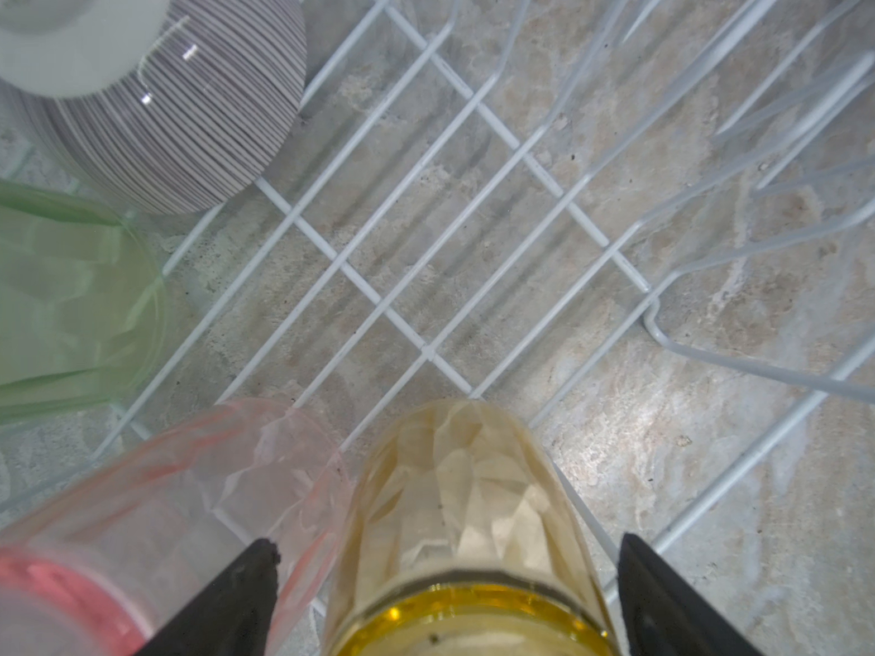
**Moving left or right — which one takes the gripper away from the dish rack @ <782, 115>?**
Left.

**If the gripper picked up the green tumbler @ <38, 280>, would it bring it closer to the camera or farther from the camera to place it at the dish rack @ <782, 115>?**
Farther.

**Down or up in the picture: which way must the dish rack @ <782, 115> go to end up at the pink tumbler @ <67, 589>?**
Down.

